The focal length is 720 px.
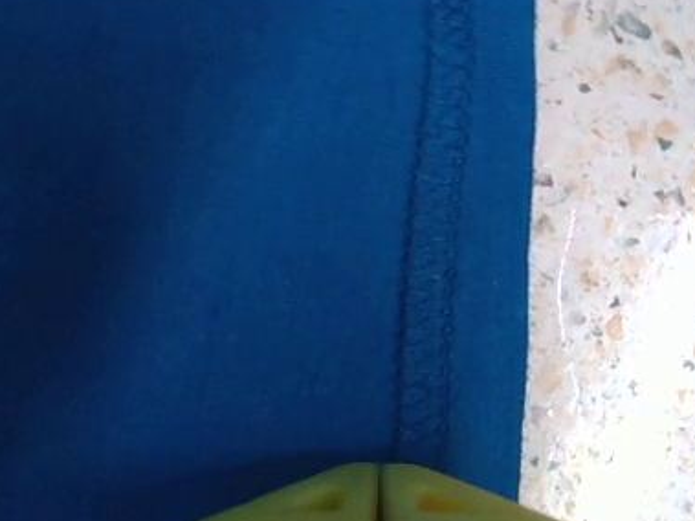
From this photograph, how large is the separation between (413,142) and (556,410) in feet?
0.13

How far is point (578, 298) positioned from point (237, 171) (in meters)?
0.05

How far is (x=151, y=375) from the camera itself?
0.09m

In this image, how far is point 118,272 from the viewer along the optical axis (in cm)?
9.2

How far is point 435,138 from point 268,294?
3.0 cm

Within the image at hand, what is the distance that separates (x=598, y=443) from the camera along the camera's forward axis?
0.10 m

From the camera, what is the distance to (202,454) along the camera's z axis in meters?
0.09

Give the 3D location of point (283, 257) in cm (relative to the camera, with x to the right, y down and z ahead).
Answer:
(-0.8, 0.0, 9.4)

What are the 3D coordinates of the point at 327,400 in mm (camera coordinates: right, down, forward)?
(-3, 18, 93)

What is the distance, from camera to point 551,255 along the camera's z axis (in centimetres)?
9.6

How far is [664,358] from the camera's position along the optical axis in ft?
0.32

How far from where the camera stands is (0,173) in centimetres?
9.2

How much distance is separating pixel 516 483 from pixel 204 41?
7.1 cm

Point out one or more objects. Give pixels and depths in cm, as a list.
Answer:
- t-shirt (98, 129): 9.2 cm
- stitched hem (437, 167): 9.4 cm

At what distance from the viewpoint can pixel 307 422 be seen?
3.66 inches
